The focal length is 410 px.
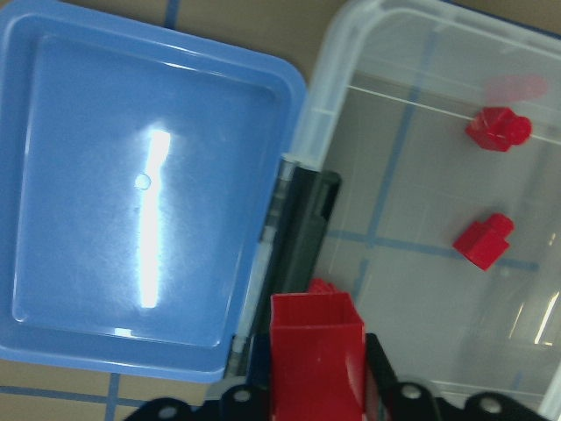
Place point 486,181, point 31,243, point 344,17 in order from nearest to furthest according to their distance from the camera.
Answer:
point 344,17
point 31,243
point 486,181

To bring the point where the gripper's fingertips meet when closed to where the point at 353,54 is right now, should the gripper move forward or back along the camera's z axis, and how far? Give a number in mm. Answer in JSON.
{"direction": "forward", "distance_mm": 55}

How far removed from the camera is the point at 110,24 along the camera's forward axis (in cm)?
33.0

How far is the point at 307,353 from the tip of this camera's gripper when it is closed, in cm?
2.2

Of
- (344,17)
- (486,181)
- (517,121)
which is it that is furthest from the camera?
(486,181)

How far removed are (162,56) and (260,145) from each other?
0.116 m

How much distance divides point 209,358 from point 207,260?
0.110 metres

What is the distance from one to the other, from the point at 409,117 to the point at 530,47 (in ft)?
0.541

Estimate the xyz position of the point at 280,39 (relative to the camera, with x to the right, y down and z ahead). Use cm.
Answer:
(-0.2, -15.7, 37.0)

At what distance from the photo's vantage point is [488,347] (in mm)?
484

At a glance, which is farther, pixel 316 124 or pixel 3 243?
pixel 3 243

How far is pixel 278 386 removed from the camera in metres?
0.139

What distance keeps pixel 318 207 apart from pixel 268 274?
50 millimetres

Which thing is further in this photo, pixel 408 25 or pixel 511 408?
pixel 408 25

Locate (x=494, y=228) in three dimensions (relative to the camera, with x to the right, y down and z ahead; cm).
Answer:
(21.3, 1.6, 40.9)

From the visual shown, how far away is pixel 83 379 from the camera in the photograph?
1.448 feet

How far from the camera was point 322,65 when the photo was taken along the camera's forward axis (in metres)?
0.225

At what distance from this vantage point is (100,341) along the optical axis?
0.423 m

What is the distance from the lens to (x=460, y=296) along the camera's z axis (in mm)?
460

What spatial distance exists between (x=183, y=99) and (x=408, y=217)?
0.836 ft

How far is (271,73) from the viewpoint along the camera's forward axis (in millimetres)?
351

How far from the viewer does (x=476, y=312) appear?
46.9 cm

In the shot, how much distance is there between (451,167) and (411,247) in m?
0.093

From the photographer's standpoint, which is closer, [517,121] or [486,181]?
[517,121]

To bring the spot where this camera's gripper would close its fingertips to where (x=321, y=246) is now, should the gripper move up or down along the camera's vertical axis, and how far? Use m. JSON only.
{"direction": "up", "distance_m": 0.036}

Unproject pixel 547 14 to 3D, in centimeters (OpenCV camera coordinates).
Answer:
(25.6, -19.1, 39.1)

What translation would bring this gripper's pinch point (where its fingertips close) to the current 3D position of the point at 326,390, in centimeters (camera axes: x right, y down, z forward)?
(0.3, 0.4, -2.0)
